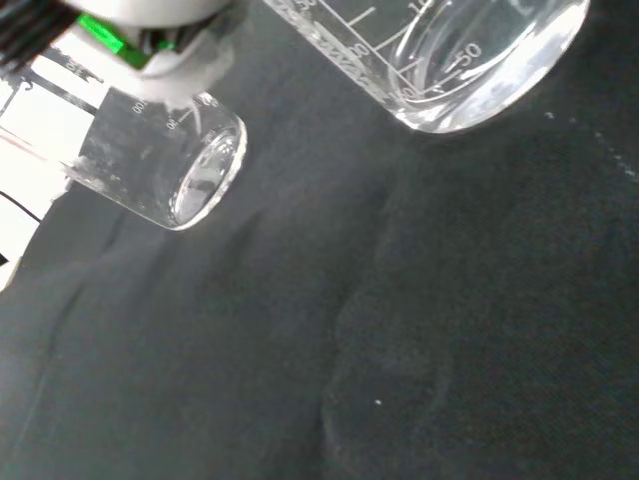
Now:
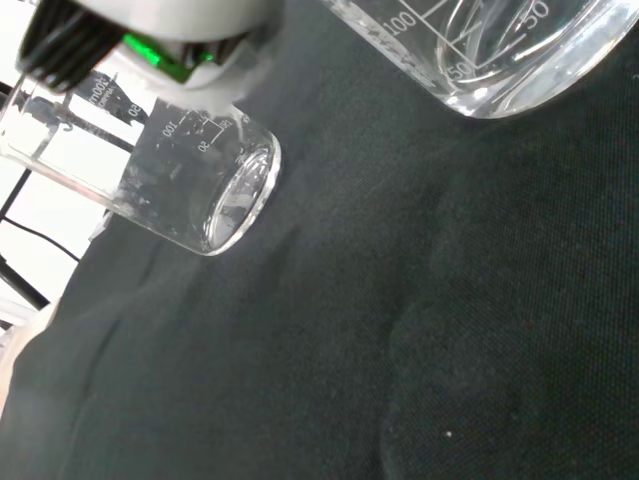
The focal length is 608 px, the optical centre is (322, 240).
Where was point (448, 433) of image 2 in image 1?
[378, 401]
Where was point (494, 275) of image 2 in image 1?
[424, 273]
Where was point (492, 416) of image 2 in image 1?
[413, 389]
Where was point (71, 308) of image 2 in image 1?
[33, 268]
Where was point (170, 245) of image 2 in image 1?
[135, 215]
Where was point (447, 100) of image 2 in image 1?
[396, 115]
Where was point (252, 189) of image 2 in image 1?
[219, 168]
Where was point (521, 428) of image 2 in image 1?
[434, 399]
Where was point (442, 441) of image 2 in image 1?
[373, 408]
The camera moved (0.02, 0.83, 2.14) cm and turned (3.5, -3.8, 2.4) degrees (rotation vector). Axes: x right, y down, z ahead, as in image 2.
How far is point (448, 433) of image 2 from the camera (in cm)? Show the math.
Same point in image 1: (378, 401)
Lens distortion: small
Corrected for the turn = (378, 401) rotated by (-3.5, 3.8, -2.4) degrees = (428, 440)
Shift in x = 428 - 448 = -20 px
Pixels from centre = 428 - 322 = 106 px
Depth = (focal length * move right - pixels from centre * move ahead) / shift = (608 * 0.02 - 106 * 2.14) / (-20) = (12.16 - 226.84) / (-20) = -214.68 / (-20) = 10.7 cm
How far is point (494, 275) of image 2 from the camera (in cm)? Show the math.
Same point in image 1: (424, 273)
Lens distortion: small
Corrected for the turn = (424, 273) rotated by (-3.5, 3.8, -2.4) degrees = (469, 306)
Shift in y = 306 - 275 = 31 px
Pixels from centre = 306 - 240 = 66 px
Depth = (focal length * move down - pixels from centre * move ahead) / shift = (608 * 0.83 - 66 * 2.14) / 31 = (504.64 - 141.24) / 31 = 363.4 / 31 = 11.7 cm
